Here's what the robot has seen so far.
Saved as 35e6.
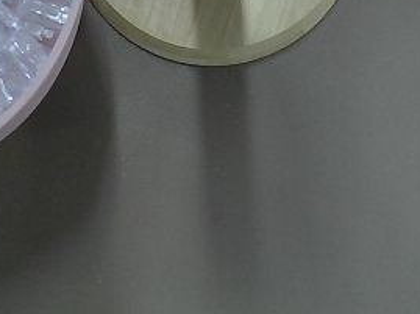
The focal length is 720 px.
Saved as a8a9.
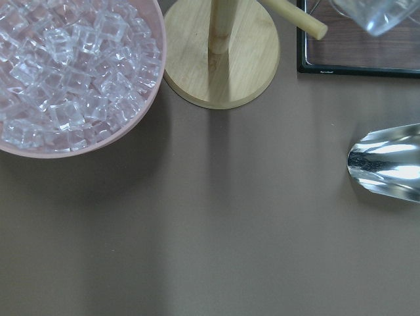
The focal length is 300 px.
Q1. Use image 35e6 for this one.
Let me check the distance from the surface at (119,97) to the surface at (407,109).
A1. 0.149 meters.

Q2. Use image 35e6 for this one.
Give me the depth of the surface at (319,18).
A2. 0.385 meters.

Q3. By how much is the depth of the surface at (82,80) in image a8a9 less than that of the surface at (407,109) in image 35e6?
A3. 0.069 meters.

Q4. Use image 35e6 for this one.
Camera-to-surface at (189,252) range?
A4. 0.366 meters.

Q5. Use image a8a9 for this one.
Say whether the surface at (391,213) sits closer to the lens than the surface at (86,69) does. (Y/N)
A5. N.

